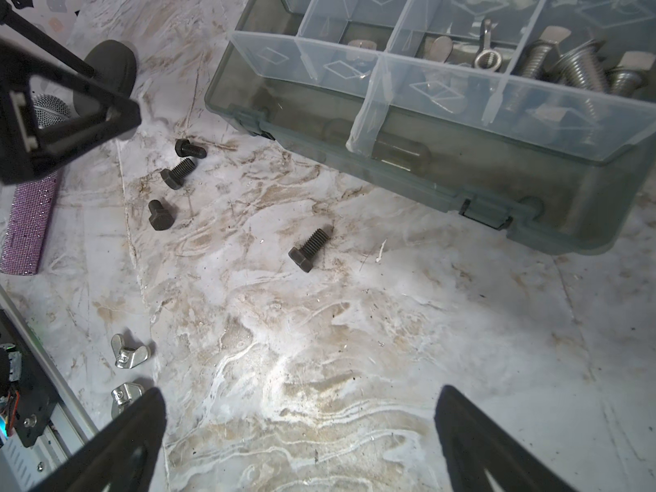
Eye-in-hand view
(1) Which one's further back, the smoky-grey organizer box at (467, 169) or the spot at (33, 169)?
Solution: The smoky-grey organizer box at (467, 169)
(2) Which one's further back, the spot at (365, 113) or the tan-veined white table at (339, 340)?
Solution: The tan-veined white table at (339, 340)
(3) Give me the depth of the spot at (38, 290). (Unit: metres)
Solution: About 0.351 m
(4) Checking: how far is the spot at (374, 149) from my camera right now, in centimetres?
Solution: About 23.6 cm
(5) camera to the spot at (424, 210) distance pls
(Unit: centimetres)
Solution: About 22.1 cm
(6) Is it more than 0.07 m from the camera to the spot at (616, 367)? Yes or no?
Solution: Yes
